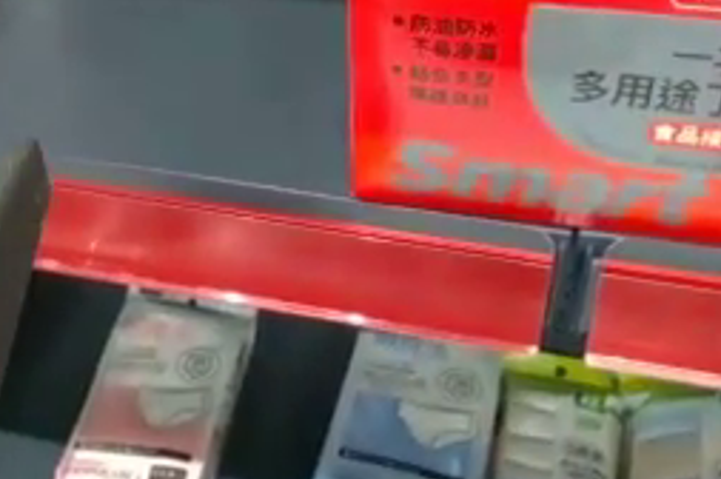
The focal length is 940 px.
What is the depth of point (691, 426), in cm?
67.6
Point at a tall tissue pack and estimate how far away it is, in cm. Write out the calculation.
Pixel: (400, 474)
Opposite edges: (330, 437), (484, 468)
Size in pixels = sqrt((484 - 330)**2 + (468 - 437)**2) = 157 px
Actual size ~ 11.4 cm
Depth = focal length * actual size / size in pixels = 940 * 11.4 / 157 = 68.3 cm
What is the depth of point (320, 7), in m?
0.46
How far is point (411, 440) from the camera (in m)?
0.69
